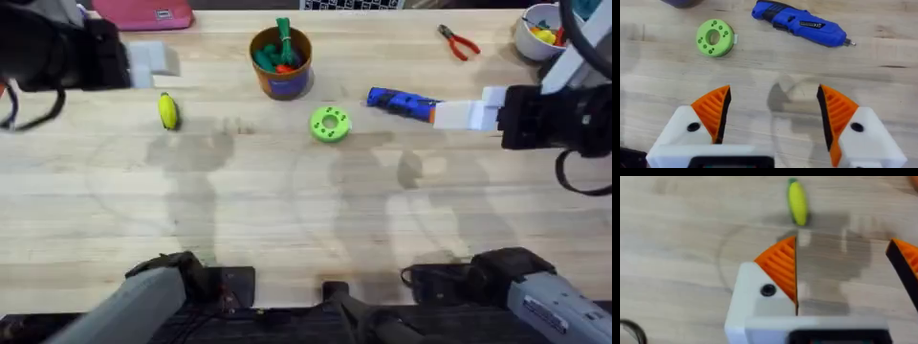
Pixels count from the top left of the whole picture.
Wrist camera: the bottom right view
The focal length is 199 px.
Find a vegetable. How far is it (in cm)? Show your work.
Pixel: (796, 201)
Edge pixels: (787, 203), (807, 200)
Apparent span = √((807 − 787)² + (203 − 200)²) = 20 px
True span ≈ 3.9 cm
Distance from the camera = focal length × true span / apparent span = 199 × 3.9 / 20 = 38.8 cm
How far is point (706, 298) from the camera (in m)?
0.416
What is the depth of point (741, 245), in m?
0.423
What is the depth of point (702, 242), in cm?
42.6
